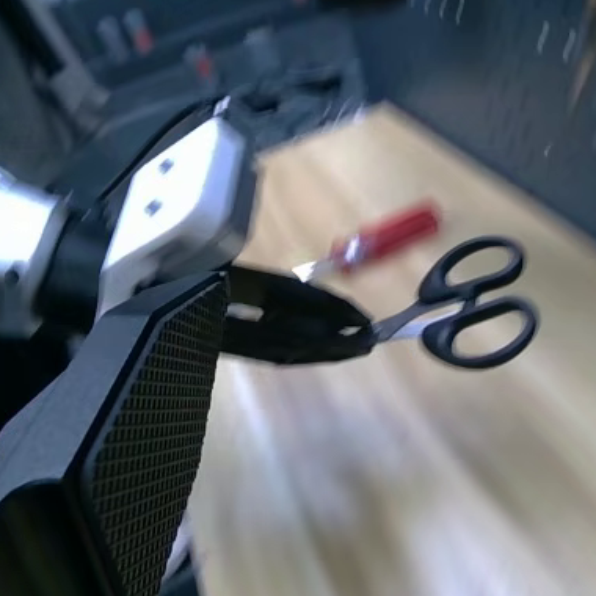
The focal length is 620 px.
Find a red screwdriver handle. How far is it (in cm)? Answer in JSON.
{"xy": [414, 225], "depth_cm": 43.5}
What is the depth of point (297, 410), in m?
0.34
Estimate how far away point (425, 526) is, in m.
0.28
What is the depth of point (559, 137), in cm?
38.8
